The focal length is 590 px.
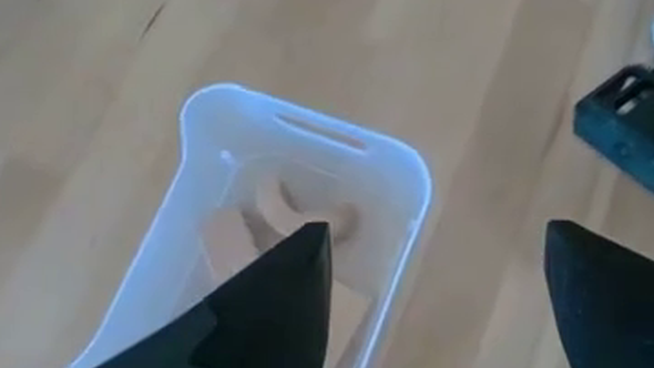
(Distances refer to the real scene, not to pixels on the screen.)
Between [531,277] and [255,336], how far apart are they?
1.018 ft

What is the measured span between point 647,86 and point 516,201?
0.15 m

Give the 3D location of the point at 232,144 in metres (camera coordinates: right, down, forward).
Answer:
(-0.057, -0.025, 0.373)

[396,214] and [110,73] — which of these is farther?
[110,73]

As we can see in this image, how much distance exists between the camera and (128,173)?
1.322 feet

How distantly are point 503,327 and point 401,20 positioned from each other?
21.2 cm

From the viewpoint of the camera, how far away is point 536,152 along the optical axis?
0.36 metres

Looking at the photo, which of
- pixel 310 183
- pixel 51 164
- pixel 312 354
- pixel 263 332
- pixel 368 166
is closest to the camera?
pixel 263 332

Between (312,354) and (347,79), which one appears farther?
(347,79)

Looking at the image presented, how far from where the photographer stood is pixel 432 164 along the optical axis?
37.3 cm

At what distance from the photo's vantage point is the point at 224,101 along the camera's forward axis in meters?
0.33

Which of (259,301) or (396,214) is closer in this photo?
(259,301)

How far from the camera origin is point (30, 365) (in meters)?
0.38

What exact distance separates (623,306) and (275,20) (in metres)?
0.37

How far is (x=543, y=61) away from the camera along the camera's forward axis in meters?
0.38

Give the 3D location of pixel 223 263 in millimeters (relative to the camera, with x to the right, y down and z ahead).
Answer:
(-62, 48, 374)

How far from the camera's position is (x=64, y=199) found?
1.329 feet

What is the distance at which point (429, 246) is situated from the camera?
1.182 ft

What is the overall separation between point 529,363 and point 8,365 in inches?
12.19

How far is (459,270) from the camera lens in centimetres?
35.4

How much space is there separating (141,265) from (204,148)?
0.244 ft

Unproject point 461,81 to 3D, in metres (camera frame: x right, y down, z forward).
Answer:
(0.090, -0.069, 0.385)

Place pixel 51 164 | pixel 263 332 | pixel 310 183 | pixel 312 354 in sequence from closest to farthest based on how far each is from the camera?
pixel 263 332 → pixel 312 354 → pixel 310 183 → pixel 51 164
